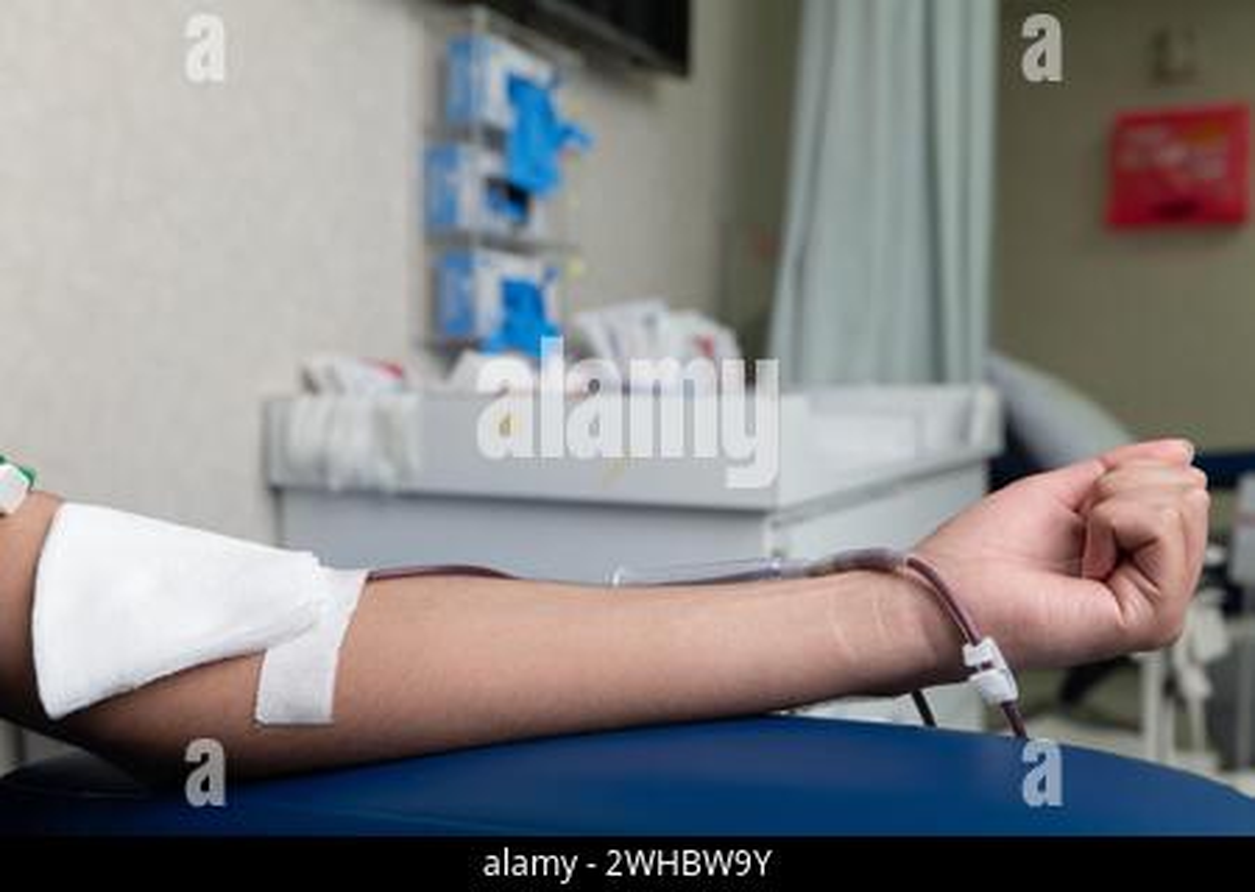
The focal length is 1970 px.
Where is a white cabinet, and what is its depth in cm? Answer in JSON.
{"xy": [667, 500], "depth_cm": 249.9}
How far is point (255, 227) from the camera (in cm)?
274.1
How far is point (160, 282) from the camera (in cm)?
255.0
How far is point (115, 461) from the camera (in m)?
2.494
